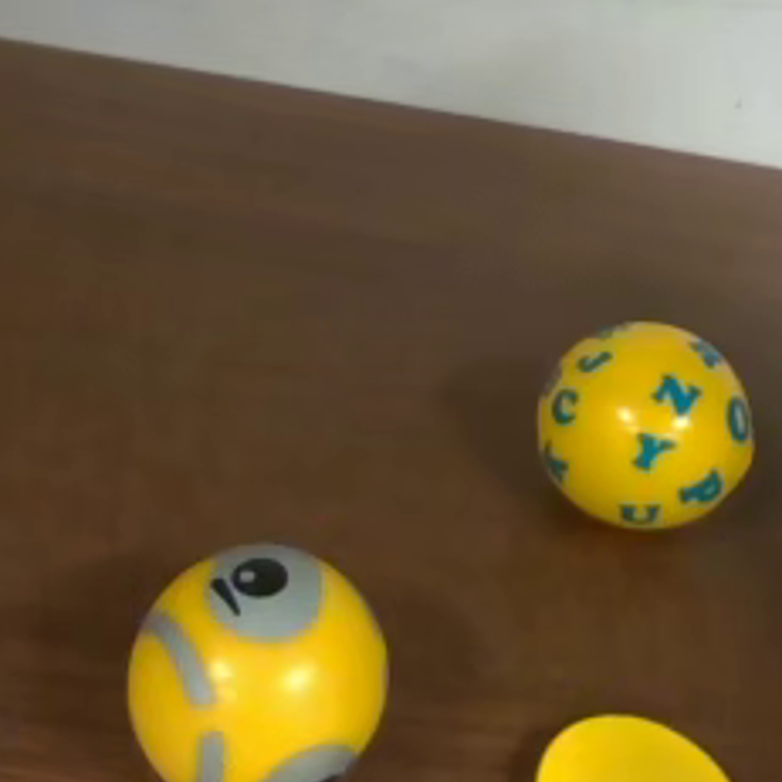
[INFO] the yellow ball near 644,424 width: 0.063 metres
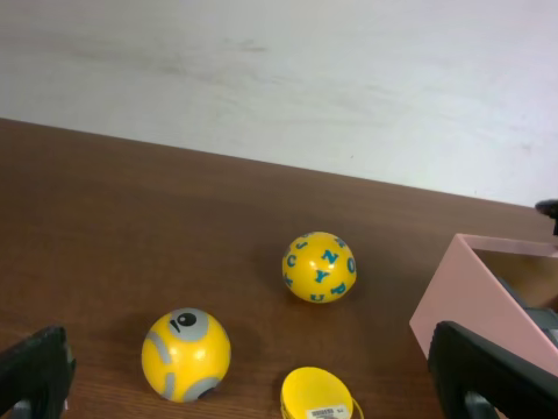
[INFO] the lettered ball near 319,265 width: 0.063 metres
